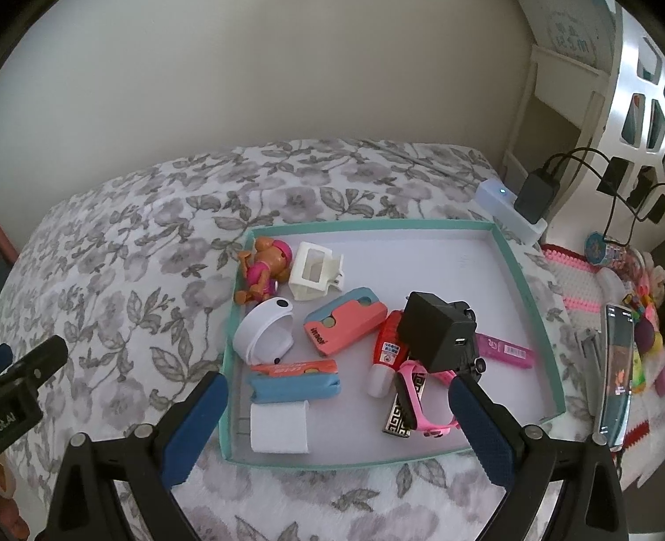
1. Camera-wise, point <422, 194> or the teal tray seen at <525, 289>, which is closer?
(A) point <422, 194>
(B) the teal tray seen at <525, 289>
B
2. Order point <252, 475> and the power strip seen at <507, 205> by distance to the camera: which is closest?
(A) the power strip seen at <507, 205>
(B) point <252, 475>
B
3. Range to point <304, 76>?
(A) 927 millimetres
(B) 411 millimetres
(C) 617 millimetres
B
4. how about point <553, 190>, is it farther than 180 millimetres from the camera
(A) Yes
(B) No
A
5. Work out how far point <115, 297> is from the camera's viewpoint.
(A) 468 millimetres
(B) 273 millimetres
B
